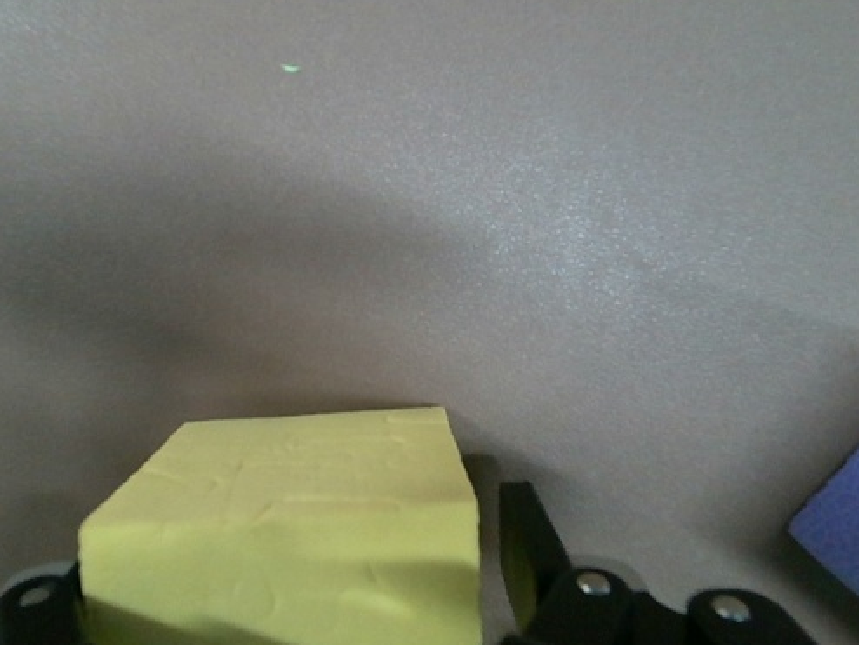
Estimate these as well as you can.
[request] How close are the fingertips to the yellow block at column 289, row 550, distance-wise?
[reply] approx. 6.7 cm
